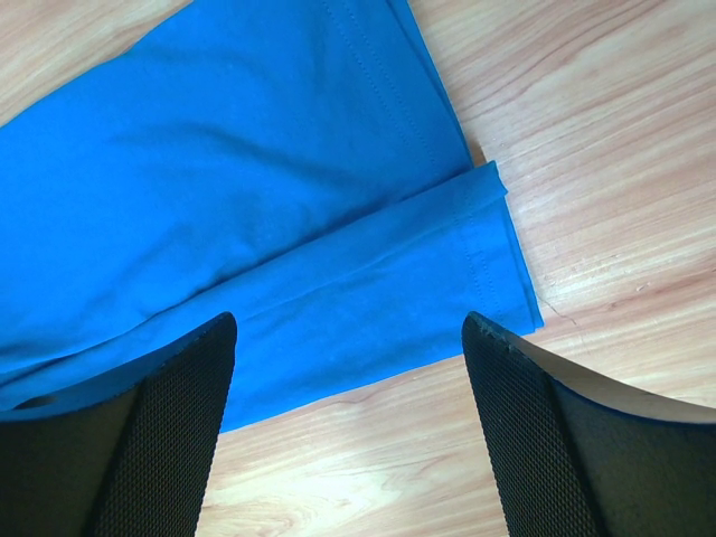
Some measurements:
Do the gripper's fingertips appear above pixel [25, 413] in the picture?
yes
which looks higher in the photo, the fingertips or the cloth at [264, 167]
the cloth at [264, 167]
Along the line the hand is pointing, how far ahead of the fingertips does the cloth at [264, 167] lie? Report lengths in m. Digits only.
0.085
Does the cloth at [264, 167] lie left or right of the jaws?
left
